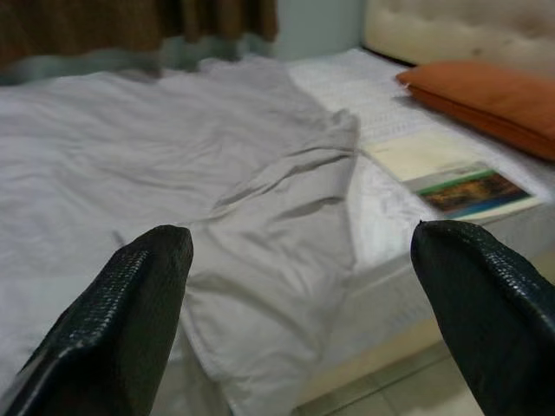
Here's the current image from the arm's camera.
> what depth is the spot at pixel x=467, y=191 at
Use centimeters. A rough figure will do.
Roughly 64 cm from the viewpoint.
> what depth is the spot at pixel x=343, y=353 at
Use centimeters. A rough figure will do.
Roughly 59 cm from the viewpoint.
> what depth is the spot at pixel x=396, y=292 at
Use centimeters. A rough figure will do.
Roughly 58 cm from the viewpoint.
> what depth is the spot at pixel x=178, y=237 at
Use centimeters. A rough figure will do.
Roughly 9 cm from the viewpoint.
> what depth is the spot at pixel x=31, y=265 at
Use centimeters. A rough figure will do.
Roughly 48 cm from the viewpoint.
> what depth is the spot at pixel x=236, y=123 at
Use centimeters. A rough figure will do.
Roughly 85 cm from the viewpoint.
